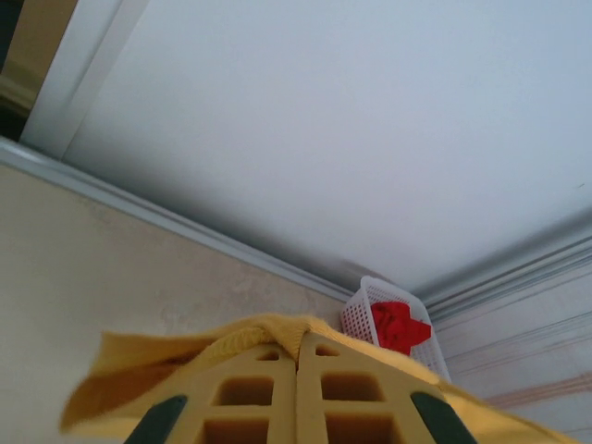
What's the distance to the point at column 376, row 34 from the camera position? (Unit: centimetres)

47.7 centimetres.

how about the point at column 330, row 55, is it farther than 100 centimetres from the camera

No.

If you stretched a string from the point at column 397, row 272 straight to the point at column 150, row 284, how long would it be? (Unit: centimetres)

64.7 centimetres.

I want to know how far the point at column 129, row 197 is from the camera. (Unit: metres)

0.596 metres.

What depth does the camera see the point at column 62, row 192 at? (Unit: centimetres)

51.6 centimetres.

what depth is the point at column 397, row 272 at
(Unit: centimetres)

95.7 centimetres.

